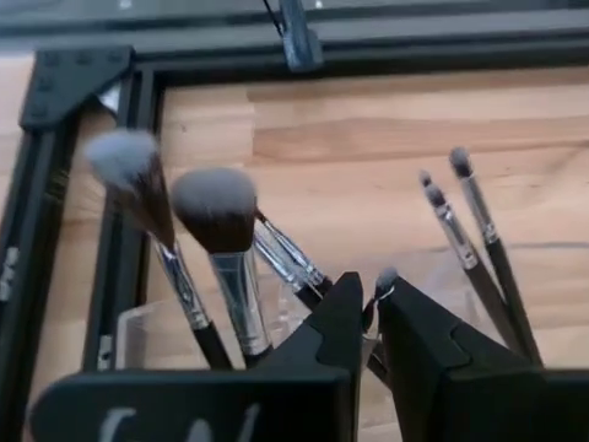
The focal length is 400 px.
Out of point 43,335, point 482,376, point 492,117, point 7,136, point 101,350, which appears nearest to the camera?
point 482,376

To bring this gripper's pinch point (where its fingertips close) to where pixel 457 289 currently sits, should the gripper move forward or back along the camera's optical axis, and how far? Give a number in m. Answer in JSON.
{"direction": "forward", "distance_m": 0.109}

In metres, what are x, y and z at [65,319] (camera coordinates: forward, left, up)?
(0.233, 0.126, -0.055)

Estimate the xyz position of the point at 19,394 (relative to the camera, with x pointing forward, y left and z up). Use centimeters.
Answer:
(21.3, 13.8, -8.7)

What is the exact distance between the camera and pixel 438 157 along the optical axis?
0.808ft

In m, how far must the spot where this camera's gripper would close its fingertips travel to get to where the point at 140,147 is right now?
0.07

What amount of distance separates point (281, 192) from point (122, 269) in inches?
3.94

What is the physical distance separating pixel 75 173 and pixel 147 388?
26.9 centimetres

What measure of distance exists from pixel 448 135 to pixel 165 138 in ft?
0.62

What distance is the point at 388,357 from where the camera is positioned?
9.2 centimetres

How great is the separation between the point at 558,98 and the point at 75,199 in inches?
12.88

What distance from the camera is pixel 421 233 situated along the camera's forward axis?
0.751 ft

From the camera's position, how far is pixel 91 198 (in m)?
0.26

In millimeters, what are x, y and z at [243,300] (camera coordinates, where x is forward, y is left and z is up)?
(135, 17, -26)

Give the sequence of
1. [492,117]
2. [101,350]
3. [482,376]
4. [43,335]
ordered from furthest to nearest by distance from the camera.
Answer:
1. [492,117]
2. [43,335]
3. [101,350]
4. [482,376]

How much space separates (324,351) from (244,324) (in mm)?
77

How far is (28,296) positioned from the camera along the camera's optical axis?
0.23 meters

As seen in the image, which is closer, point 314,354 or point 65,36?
point 314,354

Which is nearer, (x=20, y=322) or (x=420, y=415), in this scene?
(x=420, y=415)

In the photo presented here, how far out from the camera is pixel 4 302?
0.729ft

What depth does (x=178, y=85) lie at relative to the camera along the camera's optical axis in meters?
0.29

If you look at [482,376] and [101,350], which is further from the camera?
[101,350]

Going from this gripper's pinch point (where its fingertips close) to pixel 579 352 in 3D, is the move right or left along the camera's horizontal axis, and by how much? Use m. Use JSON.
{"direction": "right", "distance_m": 0.131}

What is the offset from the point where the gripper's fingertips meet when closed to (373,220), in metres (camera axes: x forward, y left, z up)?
(0.130, -0.027, 0.020)

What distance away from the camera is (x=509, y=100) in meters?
0.26

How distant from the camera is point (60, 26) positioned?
310mm

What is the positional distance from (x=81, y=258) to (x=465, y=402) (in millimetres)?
246
